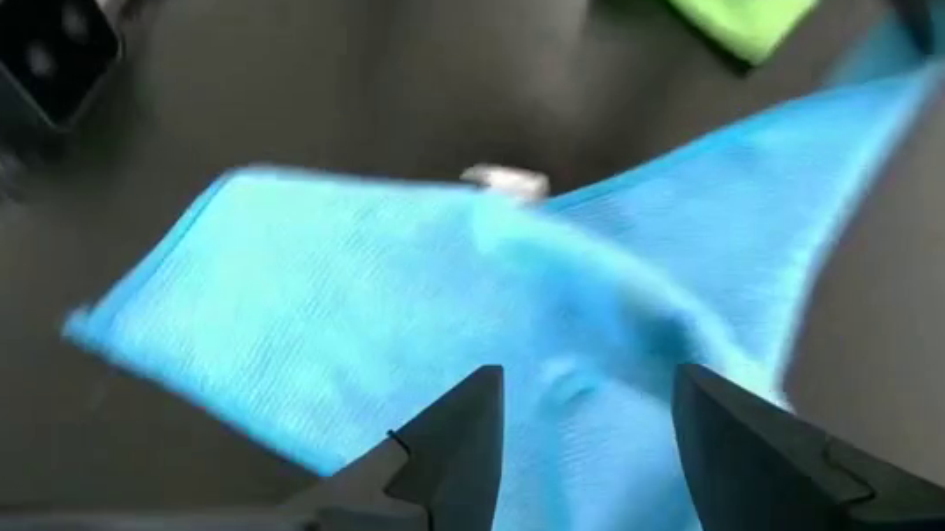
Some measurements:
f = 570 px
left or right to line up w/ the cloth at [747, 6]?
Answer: It's right for the cloth at [747, 6].
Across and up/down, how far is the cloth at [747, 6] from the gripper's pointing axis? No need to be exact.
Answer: It's 0.10 m right and 0.09 m up in the gripper's frame.
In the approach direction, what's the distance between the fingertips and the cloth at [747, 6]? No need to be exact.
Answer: The cloth at [747, 6] is 0.23 m ahead.
